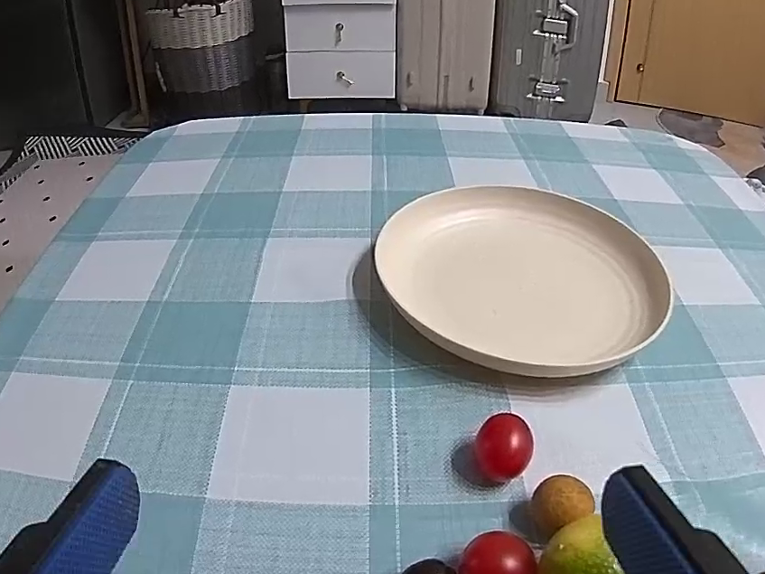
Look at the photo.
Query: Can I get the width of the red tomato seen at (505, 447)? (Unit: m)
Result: Something like 0.031 meters.
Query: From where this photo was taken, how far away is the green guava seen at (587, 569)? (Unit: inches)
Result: Looks like 7.0 inches.
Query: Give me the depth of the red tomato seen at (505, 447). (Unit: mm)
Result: I'd say 253 millimeters.
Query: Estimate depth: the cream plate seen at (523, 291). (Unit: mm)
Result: That's 375 millimeters.
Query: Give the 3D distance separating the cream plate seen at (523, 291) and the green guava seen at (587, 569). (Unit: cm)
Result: About 22.5 centimeters apart.
